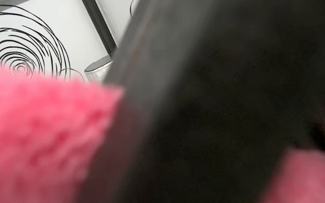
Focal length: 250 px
At what distance from the camera does the point at (108,35) appear, in cm? Answer: 87.3 cm.
From the viewpoint of this shot, is the point at (9,0) under 40 cm away? Return a boolean. Answer: False
The point at (84,47) is less than 40 cm from camera, true? Return a boolean. Answer: False
For this image, determine the depth of the point at (83,59). Report lengths in cm. Answer: 81.9 cm.
